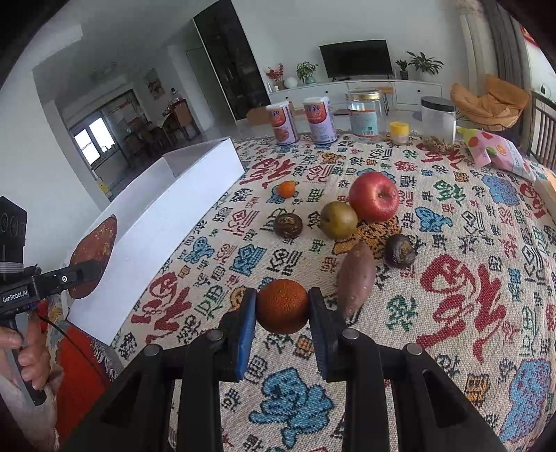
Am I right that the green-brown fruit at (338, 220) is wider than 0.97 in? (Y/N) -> Y
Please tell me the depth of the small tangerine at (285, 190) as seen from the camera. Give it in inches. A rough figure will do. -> I'd say 14 in.
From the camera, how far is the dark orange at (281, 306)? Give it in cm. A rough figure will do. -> Its depth is about 11 cm.
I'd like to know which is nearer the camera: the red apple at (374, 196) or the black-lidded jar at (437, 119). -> I'd say the red apple.
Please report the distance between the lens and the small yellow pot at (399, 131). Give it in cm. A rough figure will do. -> The depth is 38 cm.
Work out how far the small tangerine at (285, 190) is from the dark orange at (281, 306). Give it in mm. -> Approximately 281 mm.
